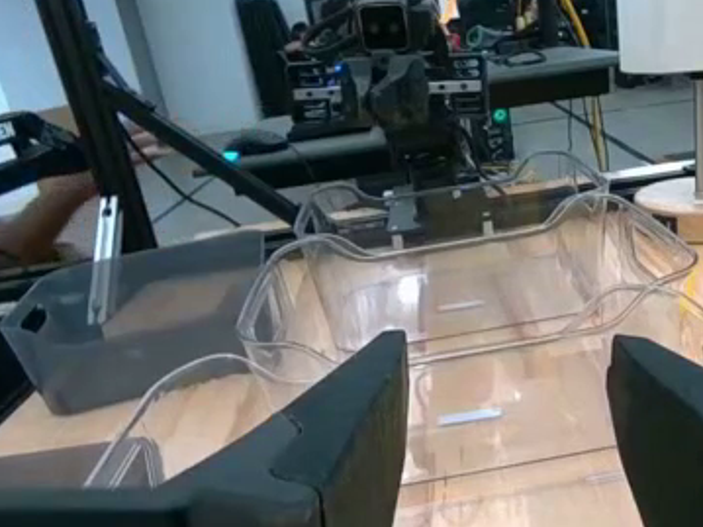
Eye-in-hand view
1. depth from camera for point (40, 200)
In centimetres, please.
Approximately 90.4 cm
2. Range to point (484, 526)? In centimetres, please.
Approximately 31.6 cm
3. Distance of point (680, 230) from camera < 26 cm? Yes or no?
No
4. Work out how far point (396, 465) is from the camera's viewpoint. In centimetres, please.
Approximately 9.4 cm
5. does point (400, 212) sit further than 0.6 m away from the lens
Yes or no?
Yes
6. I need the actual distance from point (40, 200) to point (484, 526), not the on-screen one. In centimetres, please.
Approximately 78.2 cm
